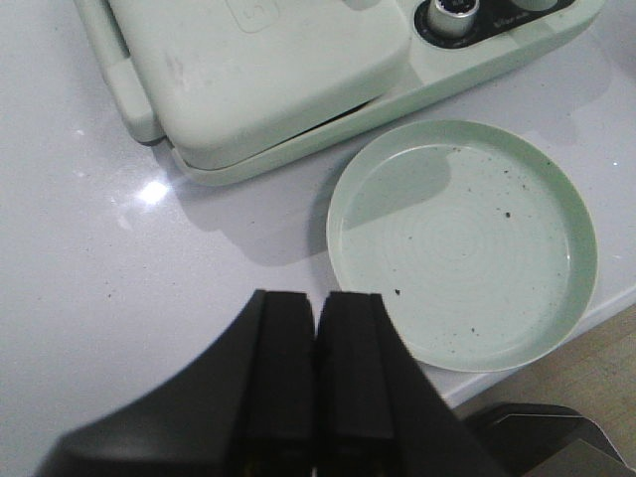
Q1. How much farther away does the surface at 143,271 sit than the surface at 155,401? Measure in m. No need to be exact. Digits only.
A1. 0.28

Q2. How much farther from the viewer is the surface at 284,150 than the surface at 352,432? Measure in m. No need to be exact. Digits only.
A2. 0.25

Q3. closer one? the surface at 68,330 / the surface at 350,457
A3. surface at 350,457

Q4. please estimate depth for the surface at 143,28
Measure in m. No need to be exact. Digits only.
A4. 0.31

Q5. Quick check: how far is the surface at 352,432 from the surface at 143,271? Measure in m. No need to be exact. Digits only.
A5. 0.31

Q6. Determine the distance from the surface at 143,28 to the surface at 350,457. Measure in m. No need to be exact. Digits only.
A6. 0.31

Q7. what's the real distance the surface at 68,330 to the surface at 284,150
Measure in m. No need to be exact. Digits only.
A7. 0.19

